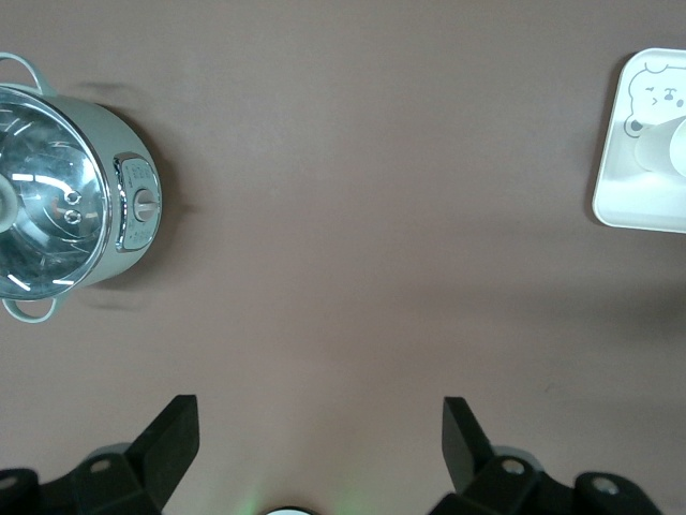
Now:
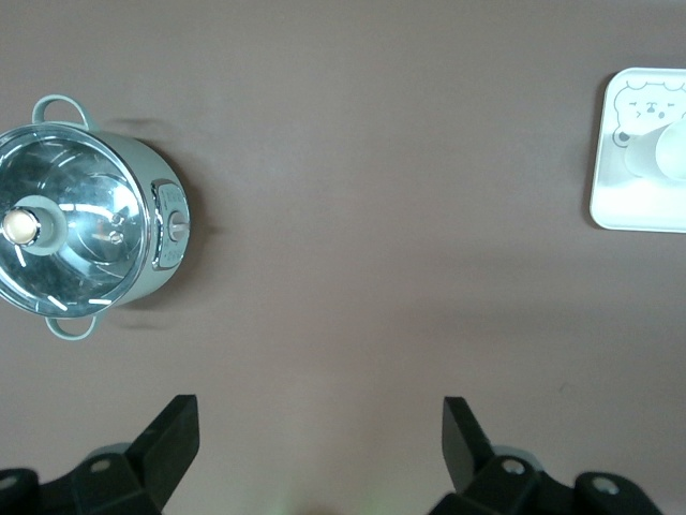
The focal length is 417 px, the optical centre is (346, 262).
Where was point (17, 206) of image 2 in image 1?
out of view
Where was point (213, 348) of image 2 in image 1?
[187, 332]
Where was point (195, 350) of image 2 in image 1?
[168, 333]
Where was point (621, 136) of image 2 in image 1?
[633, 125]
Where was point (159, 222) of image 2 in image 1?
[122, 201]
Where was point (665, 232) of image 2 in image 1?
[670, 231]
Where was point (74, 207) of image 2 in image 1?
[34, 178]
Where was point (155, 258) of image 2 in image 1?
[119, 239]
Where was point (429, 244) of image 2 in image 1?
[417, 233]
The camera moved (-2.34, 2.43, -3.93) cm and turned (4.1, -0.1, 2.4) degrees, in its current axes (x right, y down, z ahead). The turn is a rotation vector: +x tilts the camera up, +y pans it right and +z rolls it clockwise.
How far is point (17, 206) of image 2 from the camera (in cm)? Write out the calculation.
Match in image 1: out of view, so can't triangulate
Depth ≈ 45.8 cm
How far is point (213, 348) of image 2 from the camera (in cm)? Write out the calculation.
Match in image 1: (187, 332)
Lens distortion: small
Corrected for the turn = (187, 332) rotated by (-4.1, 0.1, -2.4) degrees = (189, 370)
Shift in x = 189 - 213 = -24 px
Pixels from centre = 189 - 346 = -157 px
Depth = (focal length * move right - pixels from centre * move ahead) / shift = (417 * (-2.34) - (-157) * (-3.93)) / (-24) = (-975.78 - 617.01) / (-24) = -1592.79 / (-24) = 66.4 cm
